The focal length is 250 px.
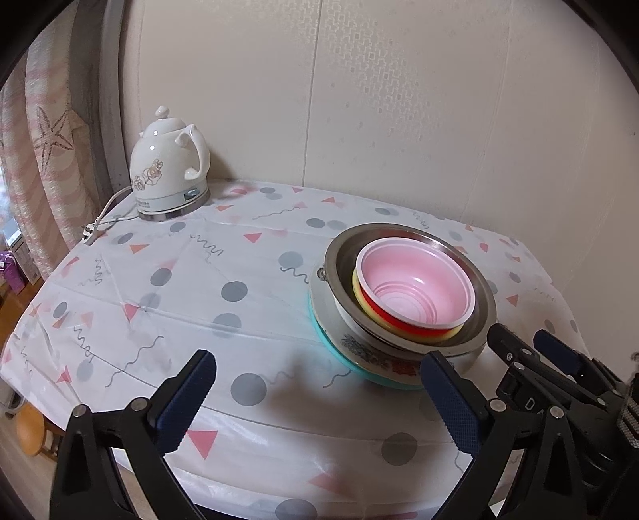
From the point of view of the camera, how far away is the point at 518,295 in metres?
0.314

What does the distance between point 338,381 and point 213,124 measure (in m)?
0.512

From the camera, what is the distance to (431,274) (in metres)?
0.245

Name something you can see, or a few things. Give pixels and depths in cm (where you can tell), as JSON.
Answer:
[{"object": "teal plate", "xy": [355, 367], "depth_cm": 18.4}, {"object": "pink bowl", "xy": [415, 288], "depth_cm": 26.1}, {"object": "patterned tablecloth", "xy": [200, 280], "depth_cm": 27.1}, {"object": "white flowered plate", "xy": [360, 348], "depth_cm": 19.4}, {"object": "pink curtain", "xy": [36, 160]}, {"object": "white electric kettle", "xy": [168, 172], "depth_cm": 31.7}]

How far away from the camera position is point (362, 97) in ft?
1.191

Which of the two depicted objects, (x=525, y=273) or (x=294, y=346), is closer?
(x=294, y=346)

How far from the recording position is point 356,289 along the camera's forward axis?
0.199 meters

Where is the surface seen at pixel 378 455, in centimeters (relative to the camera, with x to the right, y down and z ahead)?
(4.8, 14.1, 15.5)

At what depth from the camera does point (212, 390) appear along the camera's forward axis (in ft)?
0.594

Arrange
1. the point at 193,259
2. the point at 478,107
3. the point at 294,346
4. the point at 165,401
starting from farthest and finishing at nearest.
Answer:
the point at 478,107 > the point at 193,259 > the point at 294,346 > the point at 165,401

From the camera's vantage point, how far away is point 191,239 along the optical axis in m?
0.325

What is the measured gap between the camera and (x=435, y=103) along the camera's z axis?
34.9 centimetres

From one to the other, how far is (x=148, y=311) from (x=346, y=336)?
0.708 feet

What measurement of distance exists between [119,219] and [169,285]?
25.9cm

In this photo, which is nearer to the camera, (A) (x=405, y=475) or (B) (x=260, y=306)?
(A) (x=405, y=475)

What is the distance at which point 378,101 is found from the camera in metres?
0.366

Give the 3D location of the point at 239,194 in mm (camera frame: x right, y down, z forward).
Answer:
(-151, -164, 439)

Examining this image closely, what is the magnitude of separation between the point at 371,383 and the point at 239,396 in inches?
4.59
